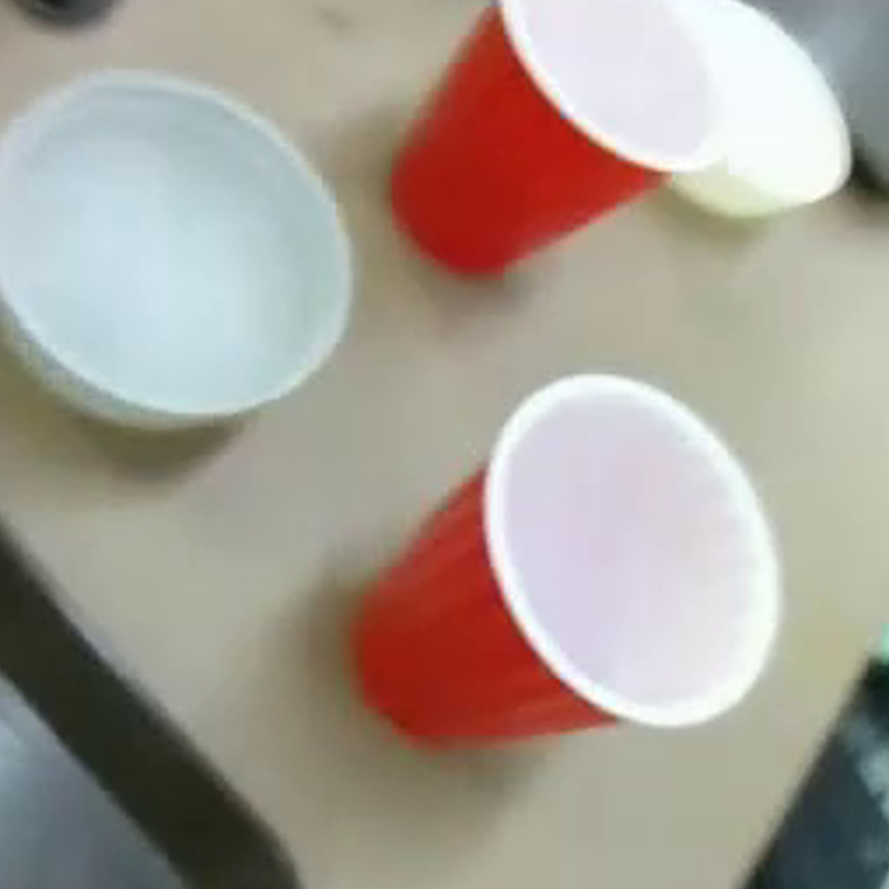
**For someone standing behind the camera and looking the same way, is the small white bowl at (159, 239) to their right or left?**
left

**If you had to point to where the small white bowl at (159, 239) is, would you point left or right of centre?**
left

